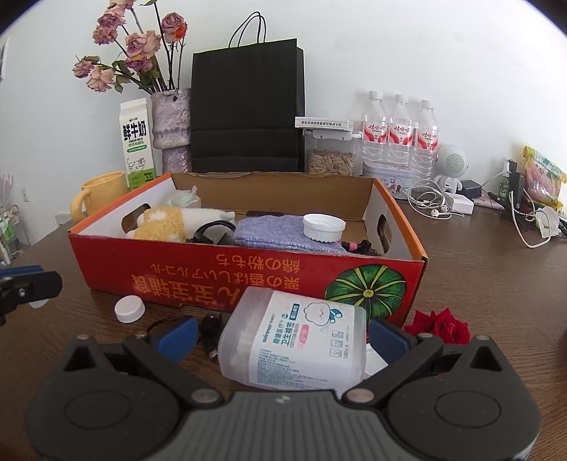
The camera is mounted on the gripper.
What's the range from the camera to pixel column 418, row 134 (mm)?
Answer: around 498 millimeters
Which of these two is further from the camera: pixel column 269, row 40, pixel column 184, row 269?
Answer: pixel column 269, row 40
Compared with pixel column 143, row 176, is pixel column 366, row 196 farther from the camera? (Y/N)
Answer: N
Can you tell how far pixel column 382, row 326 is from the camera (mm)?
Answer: around 112 millimeters
